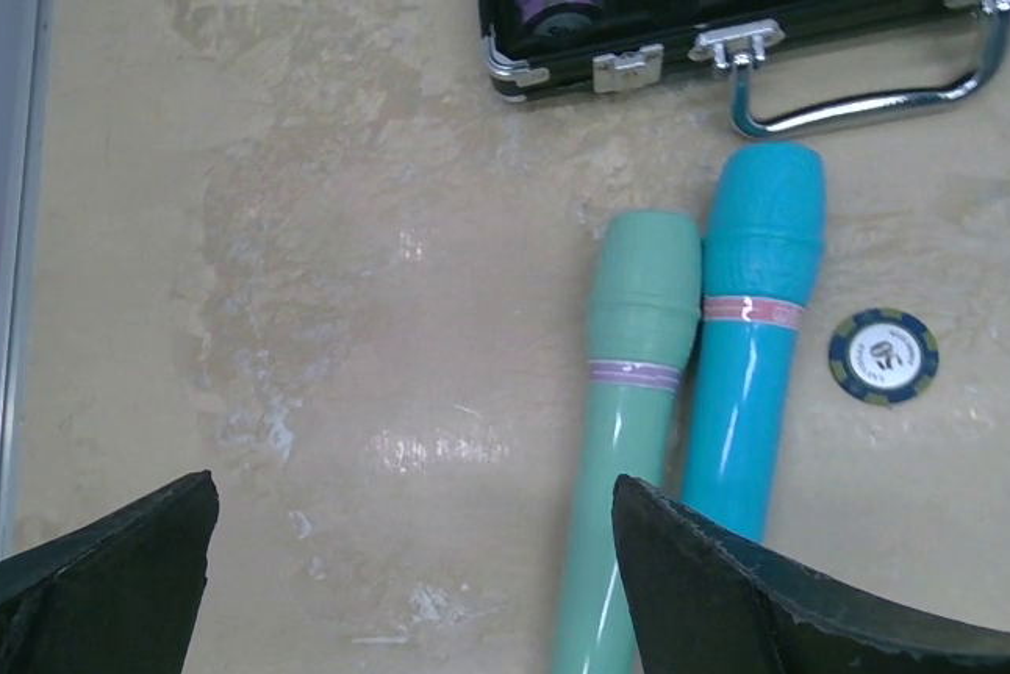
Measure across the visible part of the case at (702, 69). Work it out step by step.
True size ~ 20.1 cm
Opposite edges: (488, 69), (998, 69)
Size in pixels = 998 - 488 = 510 px
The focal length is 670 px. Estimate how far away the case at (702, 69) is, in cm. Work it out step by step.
Distance from the camera = focal length * true size / size in pixels = 670 * 20.1 / 510 = 26.4 cm
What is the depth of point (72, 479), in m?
0.350
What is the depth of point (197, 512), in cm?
13.5
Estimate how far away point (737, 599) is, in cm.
8.6
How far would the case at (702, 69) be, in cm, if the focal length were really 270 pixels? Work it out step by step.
Distance from the camera = focal length * true size / size in pixels = 270 * 20.1 / 510 = 10.6 cm
